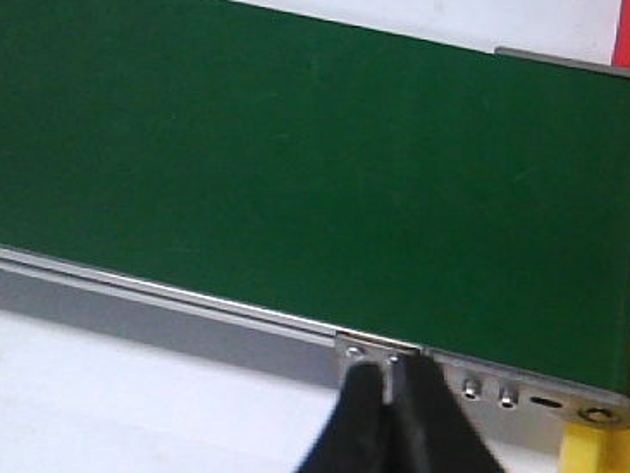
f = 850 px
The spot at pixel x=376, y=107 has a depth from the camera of 37 centimetres.
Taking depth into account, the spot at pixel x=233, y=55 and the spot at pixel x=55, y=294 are 14 centimetres apart.
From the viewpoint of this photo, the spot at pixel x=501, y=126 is 36 centimetres away.
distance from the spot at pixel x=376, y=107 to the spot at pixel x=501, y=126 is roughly 6 centimetres
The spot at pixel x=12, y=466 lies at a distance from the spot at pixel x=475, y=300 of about 21 centimetres.
